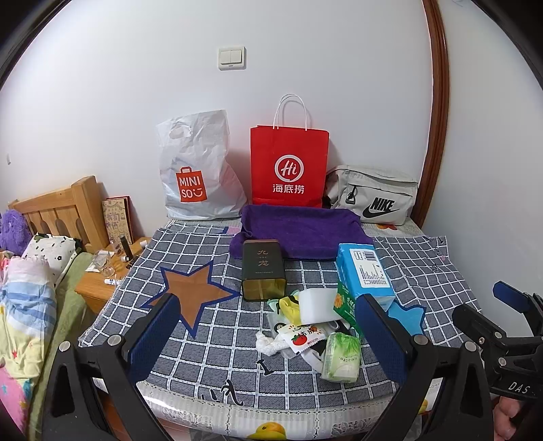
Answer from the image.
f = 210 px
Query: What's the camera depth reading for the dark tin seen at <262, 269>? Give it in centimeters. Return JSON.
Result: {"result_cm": 37.3}
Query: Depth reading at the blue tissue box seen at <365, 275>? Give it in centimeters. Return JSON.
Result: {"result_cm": 36.7}
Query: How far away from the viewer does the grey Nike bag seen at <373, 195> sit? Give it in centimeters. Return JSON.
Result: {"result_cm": 60.4}
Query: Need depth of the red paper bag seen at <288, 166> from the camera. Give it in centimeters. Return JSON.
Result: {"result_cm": 58.8}
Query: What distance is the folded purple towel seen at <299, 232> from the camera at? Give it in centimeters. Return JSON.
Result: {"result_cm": 58.6}
